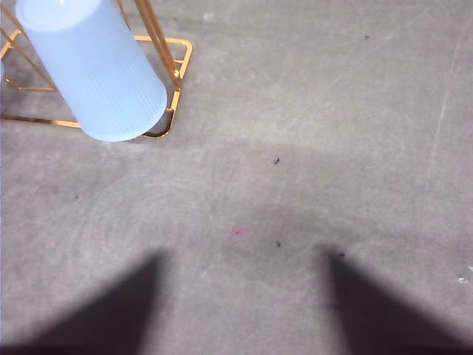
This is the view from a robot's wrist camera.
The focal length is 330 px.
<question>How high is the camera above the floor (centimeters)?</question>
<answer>About 28.9 cm</answer>
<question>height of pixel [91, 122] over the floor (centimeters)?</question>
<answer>About 6.3 cm</answer>
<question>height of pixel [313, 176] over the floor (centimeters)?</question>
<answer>About 0.0 cm</answer>
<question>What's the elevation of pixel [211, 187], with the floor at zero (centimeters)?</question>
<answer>About 0.0 cm</answer>
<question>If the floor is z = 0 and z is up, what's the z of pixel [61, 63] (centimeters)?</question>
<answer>About 12.2 cm</answer>
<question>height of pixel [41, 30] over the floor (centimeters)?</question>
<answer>About 14.5 cm</answer>
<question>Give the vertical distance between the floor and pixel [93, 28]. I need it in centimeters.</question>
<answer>About 13.9 cm</answer>
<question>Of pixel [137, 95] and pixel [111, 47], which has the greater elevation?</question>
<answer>Pixel [111, 47]</answer>
